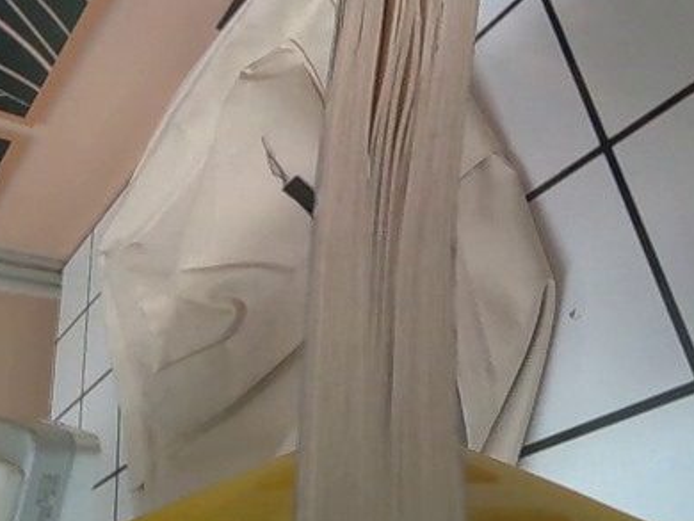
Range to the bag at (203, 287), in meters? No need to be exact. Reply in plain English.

The z-distance from the camera to the bag at (203, 287) is 0.44 m.

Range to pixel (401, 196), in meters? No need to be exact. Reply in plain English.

The z-distance from the camera to pixel (401, 196) is 0.06 m.

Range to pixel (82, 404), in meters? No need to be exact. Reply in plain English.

The z-distance from the camera to pixel (82, 404) is 0.72 m.

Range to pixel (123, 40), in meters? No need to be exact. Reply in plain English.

The z-distance from the camera to pixel (123, 40) is 0.63 m.

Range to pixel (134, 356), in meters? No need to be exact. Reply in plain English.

The z-distance from the camera to pixel (134, 356) is 0.53 m.

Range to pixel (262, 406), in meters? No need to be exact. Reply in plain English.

The z-distance from the camera to pixel (262, 406) is 0.40 m.

